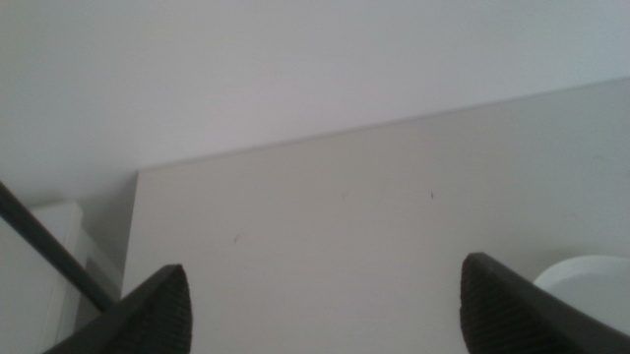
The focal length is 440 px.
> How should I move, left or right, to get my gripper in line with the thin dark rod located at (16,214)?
left
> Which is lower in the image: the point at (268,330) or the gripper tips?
the point at (268,330)
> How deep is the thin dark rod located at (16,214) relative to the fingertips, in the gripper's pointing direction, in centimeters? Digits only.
23.5
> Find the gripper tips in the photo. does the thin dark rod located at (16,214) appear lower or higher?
higher
